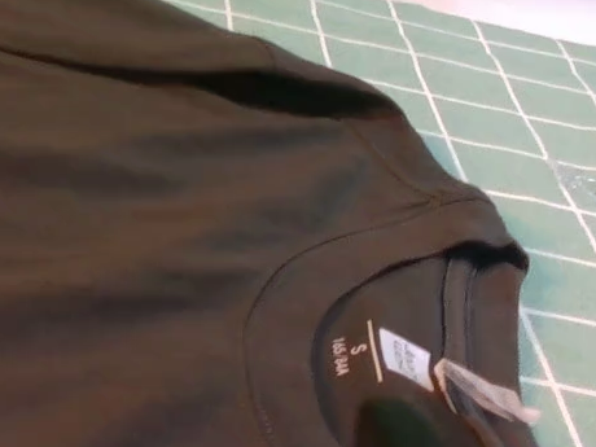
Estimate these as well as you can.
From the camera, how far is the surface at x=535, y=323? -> about 0.452 metres
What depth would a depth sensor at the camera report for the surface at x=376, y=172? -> about 0.482 metres
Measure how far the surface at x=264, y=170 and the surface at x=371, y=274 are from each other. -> about 0.065 metres
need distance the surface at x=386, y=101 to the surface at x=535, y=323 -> about 0.121 metres
